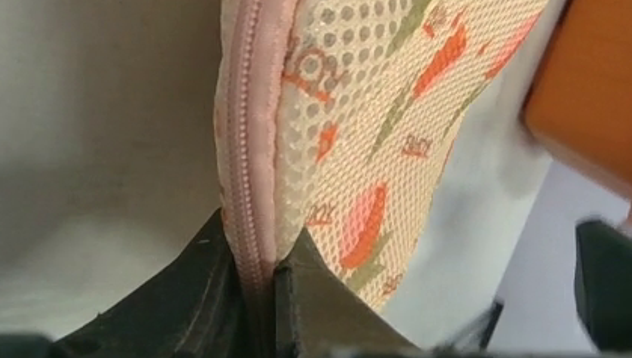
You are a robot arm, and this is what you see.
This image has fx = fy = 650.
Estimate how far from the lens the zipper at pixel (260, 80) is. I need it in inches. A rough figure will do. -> Approximately 4 inches.
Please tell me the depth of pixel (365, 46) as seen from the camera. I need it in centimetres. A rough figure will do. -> Approximately 12 centimetres.
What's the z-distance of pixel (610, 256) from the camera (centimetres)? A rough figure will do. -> Approximately 35 centimetres.
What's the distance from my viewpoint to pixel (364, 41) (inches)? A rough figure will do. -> Approximately 5 inches.
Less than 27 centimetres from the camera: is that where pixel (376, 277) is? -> Yes.
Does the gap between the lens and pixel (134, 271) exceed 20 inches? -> No.
